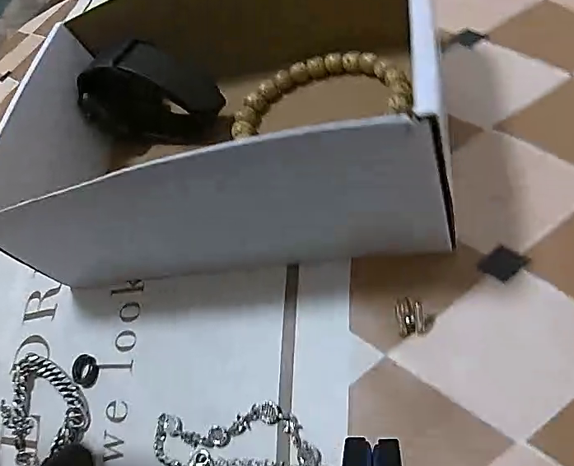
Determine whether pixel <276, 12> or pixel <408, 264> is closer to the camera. pixel <408, 264>
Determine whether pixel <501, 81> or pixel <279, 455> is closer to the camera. pixel <279, 455>
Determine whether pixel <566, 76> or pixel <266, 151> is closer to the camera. pixel <266, 151>
